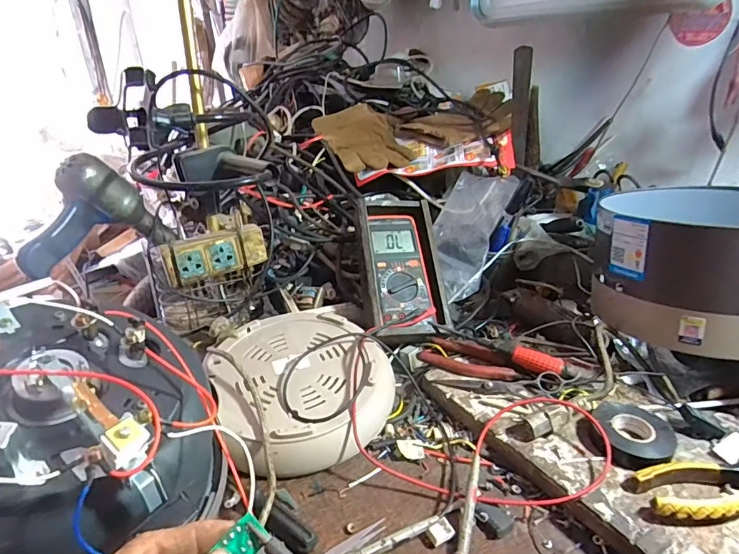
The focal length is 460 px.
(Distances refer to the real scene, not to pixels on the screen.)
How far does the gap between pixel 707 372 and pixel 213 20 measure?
2494 millimetres

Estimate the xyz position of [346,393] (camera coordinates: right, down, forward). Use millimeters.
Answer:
(-24, 123, 482)

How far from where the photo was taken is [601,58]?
86.7 centimetres

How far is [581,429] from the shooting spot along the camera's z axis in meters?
0.47

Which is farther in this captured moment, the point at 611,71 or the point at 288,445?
the point at 611,71

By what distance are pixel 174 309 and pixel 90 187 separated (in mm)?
213

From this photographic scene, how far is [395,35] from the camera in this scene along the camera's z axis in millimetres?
1277

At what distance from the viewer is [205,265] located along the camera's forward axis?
0.61 meters

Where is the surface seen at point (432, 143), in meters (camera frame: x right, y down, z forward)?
(0.120, -0.253, 0.869)

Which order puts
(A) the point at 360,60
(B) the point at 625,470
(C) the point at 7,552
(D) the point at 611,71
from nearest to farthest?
(C) the point at 7,552 < (B) the point at 625,470 < (D) the point at 611,71 < (A) the point at 360,60

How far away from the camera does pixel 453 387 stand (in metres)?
0.53

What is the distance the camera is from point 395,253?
64.6 cm

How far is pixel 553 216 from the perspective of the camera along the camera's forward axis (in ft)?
2.81

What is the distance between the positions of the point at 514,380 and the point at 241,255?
0.39 meters

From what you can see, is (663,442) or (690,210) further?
(690,210)

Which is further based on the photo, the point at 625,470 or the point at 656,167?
the point at 656,167

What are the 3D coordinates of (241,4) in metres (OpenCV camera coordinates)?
(-0.462, -0.989, 1.655)

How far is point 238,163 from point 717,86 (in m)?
0.74

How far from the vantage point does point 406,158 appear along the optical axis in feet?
2.73

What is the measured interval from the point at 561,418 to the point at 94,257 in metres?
1.99

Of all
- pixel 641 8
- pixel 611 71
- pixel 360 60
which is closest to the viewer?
pixel 641 8

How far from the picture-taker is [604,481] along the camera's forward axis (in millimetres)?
413

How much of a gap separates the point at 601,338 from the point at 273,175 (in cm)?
42.5
